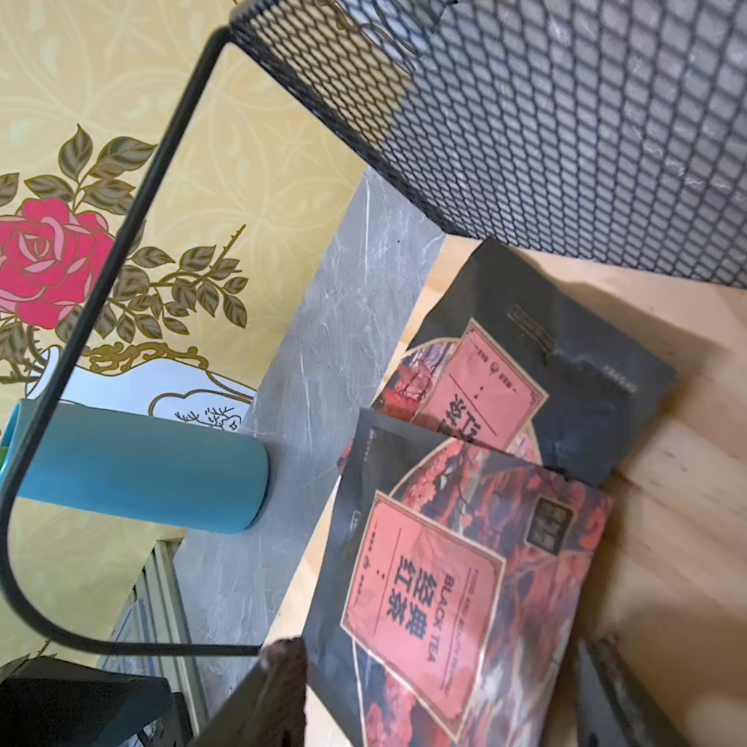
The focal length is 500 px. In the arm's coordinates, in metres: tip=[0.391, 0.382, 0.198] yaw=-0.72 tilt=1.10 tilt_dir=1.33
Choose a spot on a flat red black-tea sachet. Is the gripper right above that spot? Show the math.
Flat red black-tea sachet: at (444, 596)
Spot straight below the gripper: (484, 665)
Error right in the picture ≈ -0.010 m
Error up in the picture ≈ 0.013 m
Picture right, in the arm's axes = (cos(yaw), sin(yaw)) = (cos(-0.72), sin(-0.72)) = (0.752, -0.659)
Picture up, in the arm's axes = (-sin(yaw), cos(yaw)) = (0.659, 0.752)
Move = error right · picture right + error up · picture up = -0.010 · (0.752, -0.659) + 0.013 · (0.659, 0.752) = (0.001, 0.016) m
New position = tip + move = (0.391, 0.382) + (0.001, 0.016) = (0.392, 0.398) m
Length of the move = √(0.001² + 0.016²) = 0.016 m
Lined up (within 0.02 m)? 0.016 < 0.02, so yes
